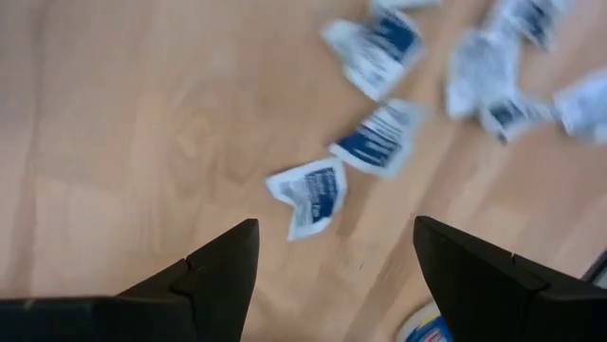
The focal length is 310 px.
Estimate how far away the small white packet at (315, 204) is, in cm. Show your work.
Real span ≈ 4.5 cm
Edge pixels: (301, 166), (324, 229)
Span in pixels = √((324 - 301)² + (229 - 166)²) = 67 px
Depth = focal length × real span / span in pixels = 310 × 4.5 / 67 = 20.8 cm
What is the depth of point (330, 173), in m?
0.193
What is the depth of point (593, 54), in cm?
18.3
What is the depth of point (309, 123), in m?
0.180
